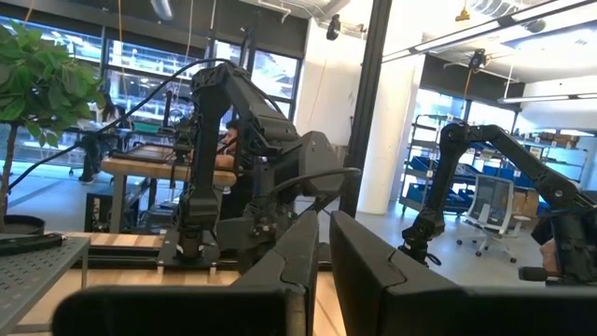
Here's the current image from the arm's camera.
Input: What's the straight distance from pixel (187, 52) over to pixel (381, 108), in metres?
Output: 2.62
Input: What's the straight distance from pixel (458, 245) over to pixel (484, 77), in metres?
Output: 2.81
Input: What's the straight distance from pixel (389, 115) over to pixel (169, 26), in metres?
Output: 3.07
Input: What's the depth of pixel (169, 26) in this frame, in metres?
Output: 3.68
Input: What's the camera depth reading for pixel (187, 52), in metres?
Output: 3.57
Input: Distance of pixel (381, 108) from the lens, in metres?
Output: 4.21
